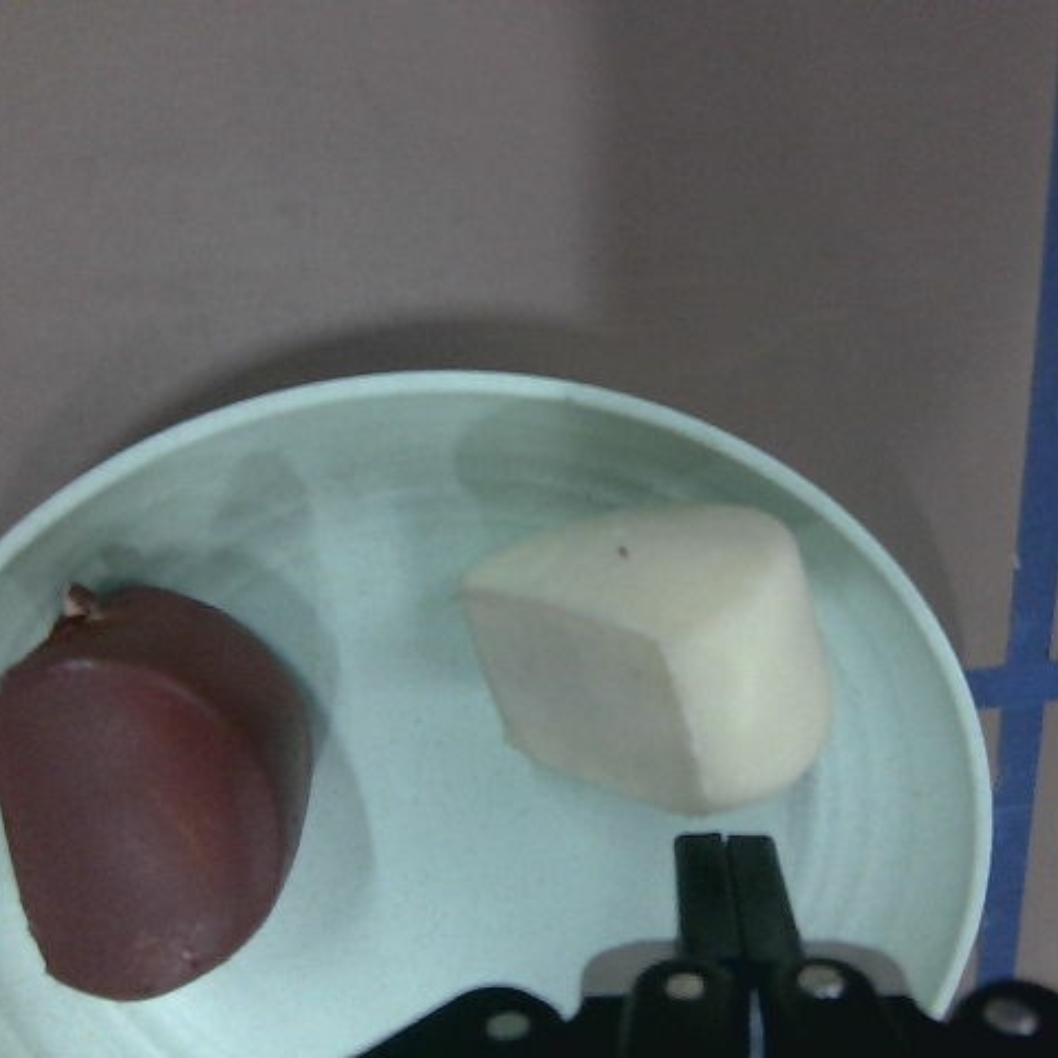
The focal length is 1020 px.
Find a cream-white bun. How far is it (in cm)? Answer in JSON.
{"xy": [646, 662], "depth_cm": 15.6}
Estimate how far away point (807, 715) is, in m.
0.16
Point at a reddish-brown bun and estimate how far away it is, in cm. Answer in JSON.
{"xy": [142, 818], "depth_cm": 15.2}
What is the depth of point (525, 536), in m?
0.18
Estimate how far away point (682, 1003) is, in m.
0.11
